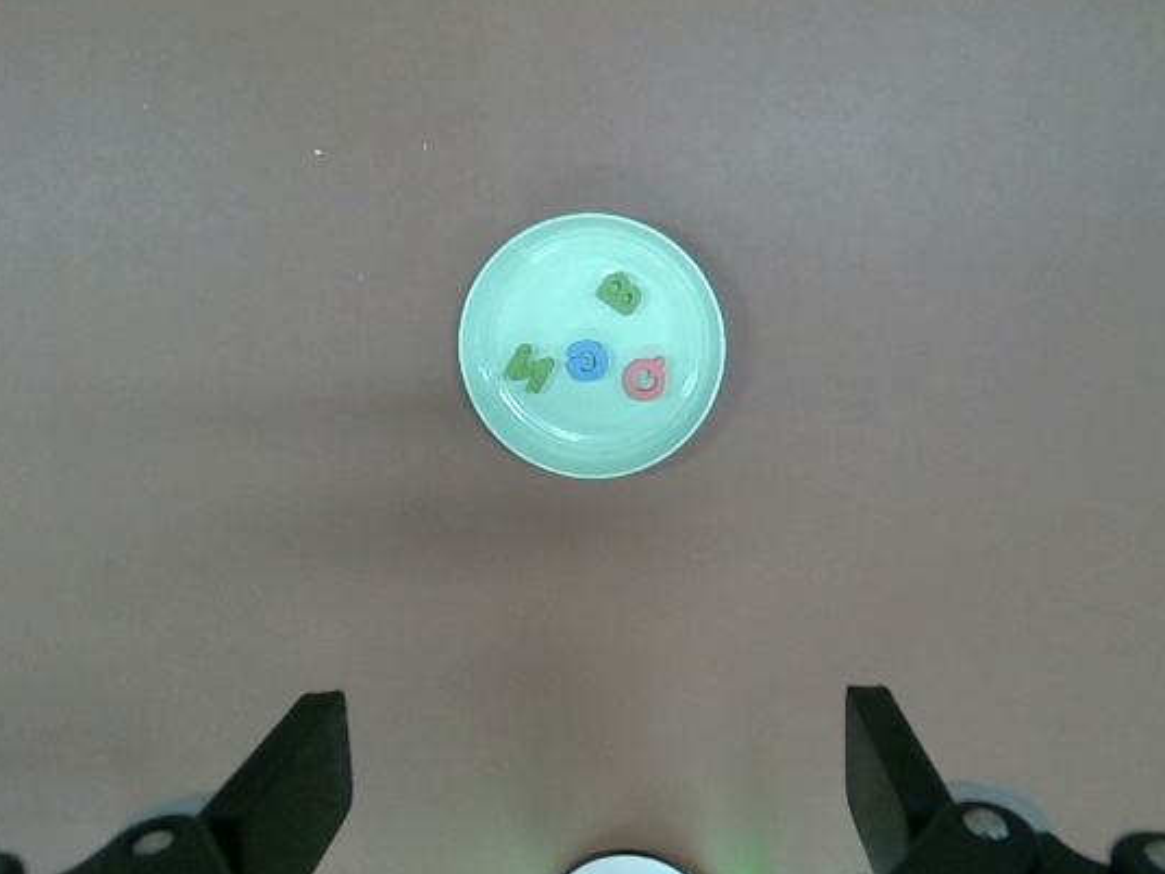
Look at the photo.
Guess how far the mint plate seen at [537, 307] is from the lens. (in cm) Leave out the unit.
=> 64.1
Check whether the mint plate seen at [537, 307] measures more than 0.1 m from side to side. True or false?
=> true
